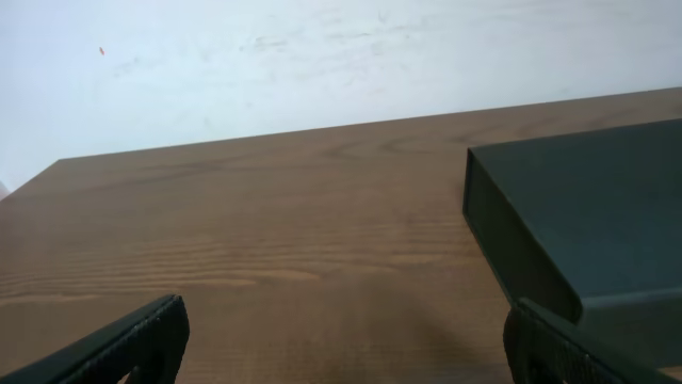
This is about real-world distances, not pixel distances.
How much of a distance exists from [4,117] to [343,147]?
61.6 cm

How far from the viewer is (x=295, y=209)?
421mm

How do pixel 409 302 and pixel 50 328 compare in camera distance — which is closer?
pixel 409 302

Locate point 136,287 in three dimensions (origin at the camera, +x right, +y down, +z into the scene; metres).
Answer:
(-0.204, 0.094, 0.340)

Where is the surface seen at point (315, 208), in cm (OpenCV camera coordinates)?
(-3.3, 1.9, 41.7)

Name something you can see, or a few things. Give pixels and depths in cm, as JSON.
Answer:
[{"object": "container", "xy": [597, 213], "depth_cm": 23.5}, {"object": "pale wall", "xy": [319, 64], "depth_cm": 58.1}]

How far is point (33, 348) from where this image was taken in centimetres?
29.4

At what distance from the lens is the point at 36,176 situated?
22.95 inches

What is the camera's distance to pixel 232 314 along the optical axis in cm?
30.1

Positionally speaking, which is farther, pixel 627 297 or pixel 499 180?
pixel 499 180

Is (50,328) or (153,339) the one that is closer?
(153,339)

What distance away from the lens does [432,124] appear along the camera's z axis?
0.58 meters

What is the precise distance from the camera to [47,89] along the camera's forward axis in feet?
1.94

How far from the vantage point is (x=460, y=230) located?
0.36 meters

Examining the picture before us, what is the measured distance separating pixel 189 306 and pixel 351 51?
0.45 m

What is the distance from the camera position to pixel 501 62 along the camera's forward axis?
1.900 feet

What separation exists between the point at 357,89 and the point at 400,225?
1.031 feet

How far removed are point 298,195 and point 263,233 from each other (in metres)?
0.08
